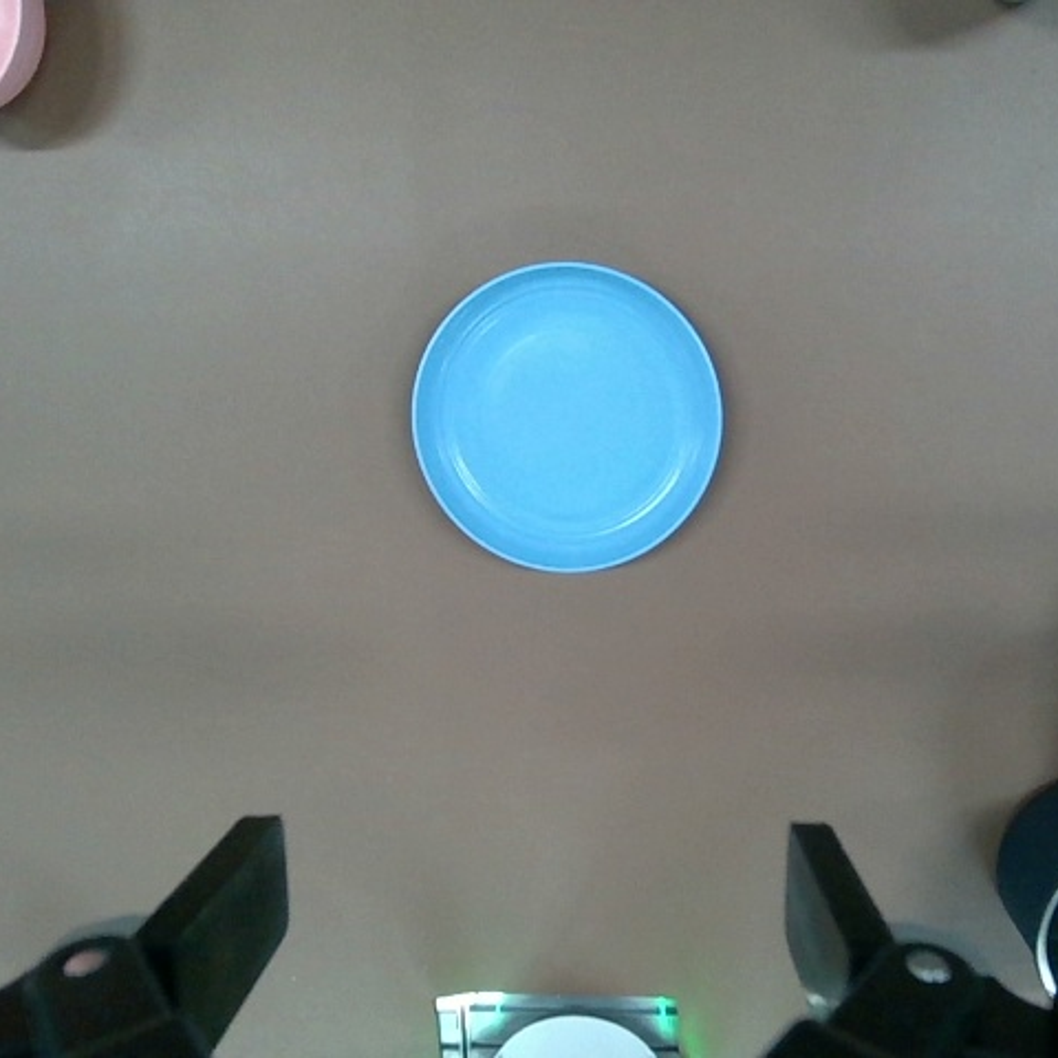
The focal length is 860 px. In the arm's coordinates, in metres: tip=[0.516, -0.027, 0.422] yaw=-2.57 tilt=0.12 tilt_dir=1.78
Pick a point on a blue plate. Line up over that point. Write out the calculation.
Blue plate: pixel (567, 406)
Going straight down, the gripper lands at: (604, 480)
Error right in the image: about -0.024 m
Error up in the image: about 0.050 m
Image right, in the arm's axes = (cos(yaw), sin(yaw)) = (cos(-2.57), sin(-2.57)) = (-0.841, -0.541)
Image up, in the arm's axes = (-sin(yaw), cos(yaw)) = (0.541, -0.841)
Move = error right * image right + error up * image up = -0.024 * (-0.841, -0.541) + 0.050 * (0.541, -0.841) = (0.047, -0.029) m
New position = tip + move = (0.516, -0.027) + (0.047, -0.029) = (0.563, -0.056) m
Length of the move = sqrt(0.047^2 + (-0.029)^2) = 0.055 m
Lined up to begin with (within 0.02 m)? 0.055 >= 0.02, so no
